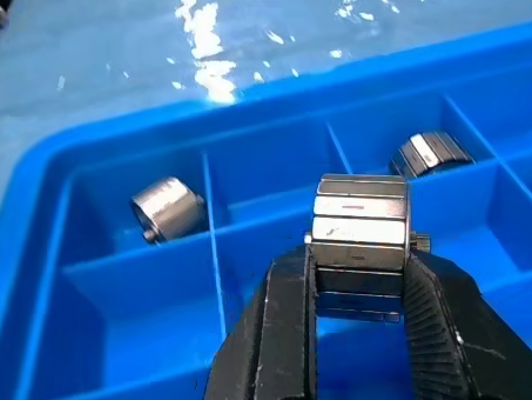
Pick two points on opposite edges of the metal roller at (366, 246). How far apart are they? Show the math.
Actual size ≈ 3.3 cm
Edge pixels: (363, 316), (371, 175)
Size in pixels = √((371 - 363)² + (316 - 175)²) = 141 px
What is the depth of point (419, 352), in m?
0.08
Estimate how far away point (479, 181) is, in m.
0.16
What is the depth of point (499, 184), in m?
0.16
